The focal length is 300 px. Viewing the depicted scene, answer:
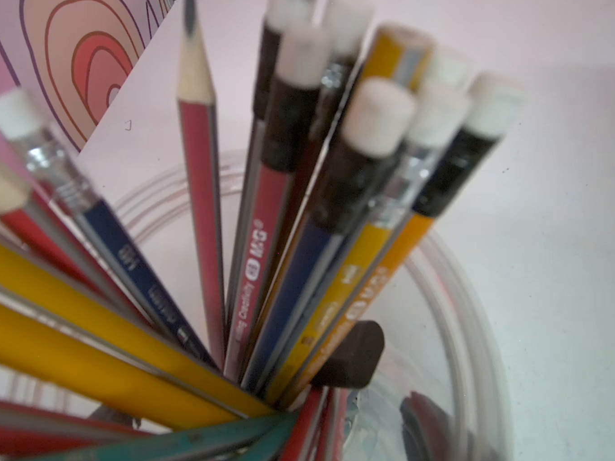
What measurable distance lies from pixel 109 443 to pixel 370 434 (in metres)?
0.152

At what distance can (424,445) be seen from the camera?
86 mm

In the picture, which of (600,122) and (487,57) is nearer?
(600,122)

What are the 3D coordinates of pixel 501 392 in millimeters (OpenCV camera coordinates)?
(105, 84, 180)

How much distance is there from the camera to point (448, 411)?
17.7cm

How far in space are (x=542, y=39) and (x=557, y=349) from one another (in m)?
0.273

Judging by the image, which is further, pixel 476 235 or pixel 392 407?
pixel 476 235

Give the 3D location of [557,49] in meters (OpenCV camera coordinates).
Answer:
(0.222, -0.153, 0.315)

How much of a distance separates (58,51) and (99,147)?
10.5 cm

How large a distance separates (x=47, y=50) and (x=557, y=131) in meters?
0.443

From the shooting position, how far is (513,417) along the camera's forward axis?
6.99 inches

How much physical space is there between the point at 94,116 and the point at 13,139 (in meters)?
0.357

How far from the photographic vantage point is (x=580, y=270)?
21.7 cm

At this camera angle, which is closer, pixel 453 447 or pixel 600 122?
pixel 453 447

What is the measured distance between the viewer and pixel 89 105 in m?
0.310

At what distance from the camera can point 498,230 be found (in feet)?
0.750

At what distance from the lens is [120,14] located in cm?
33.3

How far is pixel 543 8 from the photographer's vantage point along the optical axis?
344mm

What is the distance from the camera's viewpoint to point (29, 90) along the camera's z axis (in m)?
0.244

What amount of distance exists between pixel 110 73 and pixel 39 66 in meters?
0.088

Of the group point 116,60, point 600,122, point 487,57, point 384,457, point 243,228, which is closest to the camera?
point 243,228

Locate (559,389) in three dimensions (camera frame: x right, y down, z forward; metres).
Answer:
(0.136, 0.082, 0.185)

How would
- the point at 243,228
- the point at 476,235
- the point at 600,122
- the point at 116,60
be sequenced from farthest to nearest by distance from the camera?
1. the point at 116,60
2. the point at 600,122
3. the point at 476,235
4. the point at 243,228
